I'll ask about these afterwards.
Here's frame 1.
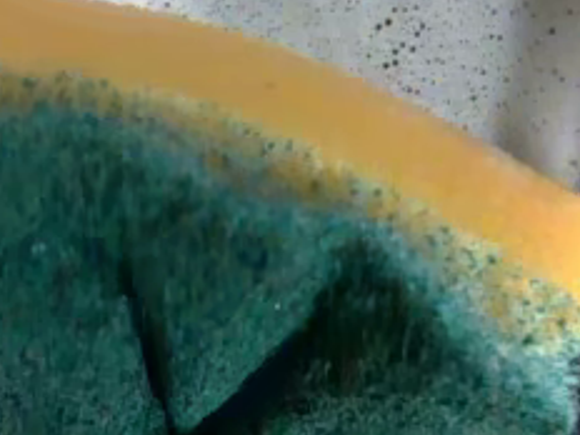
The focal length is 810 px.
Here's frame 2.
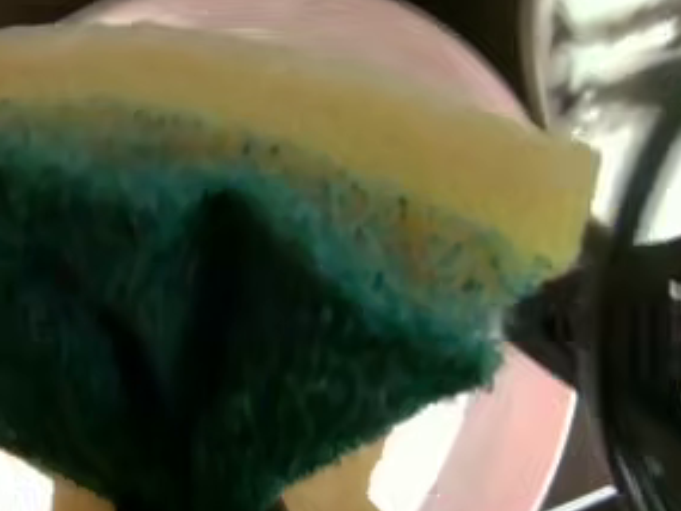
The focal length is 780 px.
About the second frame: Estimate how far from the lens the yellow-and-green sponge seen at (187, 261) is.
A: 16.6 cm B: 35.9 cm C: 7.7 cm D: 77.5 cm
C: 7.7 cm
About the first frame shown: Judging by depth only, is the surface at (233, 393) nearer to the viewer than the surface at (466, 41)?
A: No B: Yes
B: Yes
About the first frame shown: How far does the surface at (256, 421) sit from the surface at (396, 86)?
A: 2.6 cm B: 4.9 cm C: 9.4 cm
C: 9.4 cm
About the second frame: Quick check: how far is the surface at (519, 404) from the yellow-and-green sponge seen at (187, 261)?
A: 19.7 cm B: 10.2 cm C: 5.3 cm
A: 19.7 cm
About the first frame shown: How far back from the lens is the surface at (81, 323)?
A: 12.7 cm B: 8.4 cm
B: 8.4 cm
